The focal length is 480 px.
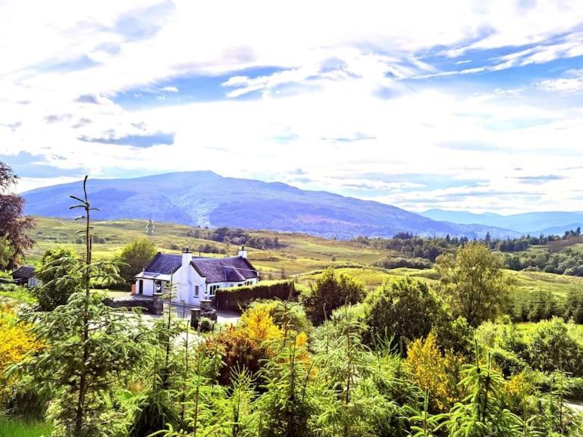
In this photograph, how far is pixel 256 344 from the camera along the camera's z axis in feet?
39.7

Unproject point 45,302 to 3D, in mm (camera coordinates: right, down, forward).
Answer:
(-8842, 3031, 16938)

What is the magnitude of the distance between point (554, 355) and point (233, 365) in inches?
712

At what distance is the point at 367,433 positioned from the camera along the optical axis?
536cm

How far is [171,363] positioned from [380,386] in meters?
3.10

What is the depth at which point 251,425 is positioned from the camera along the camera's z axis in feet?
18.1

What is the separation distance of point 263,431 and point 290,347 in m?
1.02

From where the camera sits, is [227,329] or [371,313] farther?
[371,313]

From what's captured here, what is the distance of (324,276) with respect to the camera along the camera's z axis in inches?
1338

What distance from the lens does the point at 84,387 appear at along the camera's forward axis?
5326 mm

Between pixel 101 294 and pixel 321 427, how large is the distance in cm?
304

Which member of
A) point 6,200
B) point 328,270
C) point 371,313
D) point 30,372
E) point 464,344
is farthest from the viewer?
point 6,200

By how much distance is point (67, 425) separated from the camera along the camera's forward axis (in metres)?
5.28

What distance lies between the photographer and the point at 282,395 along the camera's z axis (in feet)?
17.8

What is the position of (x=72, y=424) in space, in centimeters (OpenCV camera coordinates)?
(-247, 232, 530)

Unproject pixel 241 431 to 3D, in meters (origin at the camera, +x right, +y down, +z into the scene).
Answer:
(-0.63, 2.69, 5.98)

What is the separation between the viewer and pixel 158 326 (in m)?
7.22

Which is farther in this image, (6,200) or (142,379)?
(6,200)

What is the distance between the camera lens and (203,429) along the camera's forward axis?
508cm

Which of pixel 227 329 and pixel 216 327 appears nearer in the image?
pixel 216 327

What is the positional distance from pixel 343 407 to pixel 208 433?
1508mm

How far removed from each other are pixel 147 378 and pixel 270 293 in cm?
3624

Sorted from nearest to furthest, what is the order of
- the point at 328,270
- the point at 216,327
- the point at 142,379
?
the point at 142,379 → the point at 216,327 → the point at 328,270
